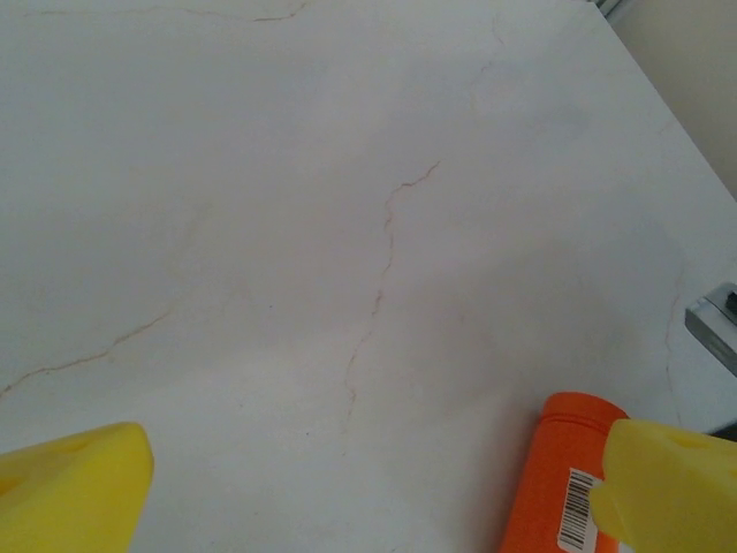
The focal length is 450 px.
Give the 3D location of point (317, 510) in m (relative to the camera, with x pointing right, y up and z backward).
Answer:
(-0.025, -0.115, -0.219)

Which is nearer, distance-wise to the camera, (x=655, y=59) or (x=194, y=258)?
(x=194, y=258)

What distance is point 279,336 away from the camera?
248mm

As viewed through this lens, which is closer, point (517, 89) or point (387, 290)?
point (387, 290)

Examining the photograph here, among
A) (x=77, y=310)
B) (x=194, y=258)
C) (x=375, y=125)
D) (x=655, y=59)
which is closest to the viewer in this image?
(x=77, y=310)

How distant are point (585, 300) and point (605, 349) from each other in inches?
1.60

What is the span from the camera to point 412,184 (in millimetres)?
336

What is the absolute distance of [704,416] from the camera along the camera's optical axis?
1.168 feet

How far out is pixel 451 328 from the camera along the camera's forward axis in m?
0.296

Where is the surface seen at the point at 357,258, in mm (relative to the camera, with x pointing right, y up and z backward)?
(-7, 11, -289)

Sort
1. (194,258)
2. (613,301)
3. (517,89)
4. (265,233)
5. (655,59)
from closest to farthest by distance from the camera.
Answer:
(194,258), (265,233), (613,301), (517,89), (655,59)

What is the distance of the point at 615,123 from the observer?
49.7cm

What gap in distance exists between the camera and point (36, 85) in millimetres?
252

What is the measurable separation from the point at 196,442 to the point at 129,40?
0.831ft

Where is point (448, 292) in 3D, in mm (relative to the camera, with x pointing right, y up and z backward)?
(54, -11, -307)

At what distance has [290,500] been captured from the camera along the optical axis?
8.53 inches

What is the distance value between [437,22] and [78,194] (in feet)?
1.187

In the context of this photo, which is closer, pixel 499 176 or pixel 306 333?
pixel 306 333

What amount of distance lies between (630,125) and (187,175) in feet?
1.595

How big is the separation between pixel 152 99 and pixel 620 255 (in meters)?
0.389

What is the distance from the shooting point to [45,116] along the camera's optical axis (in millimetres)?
246

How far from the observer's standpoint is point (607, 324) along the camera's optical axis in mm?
357

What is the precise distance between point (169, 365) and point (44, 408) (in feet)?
0.171
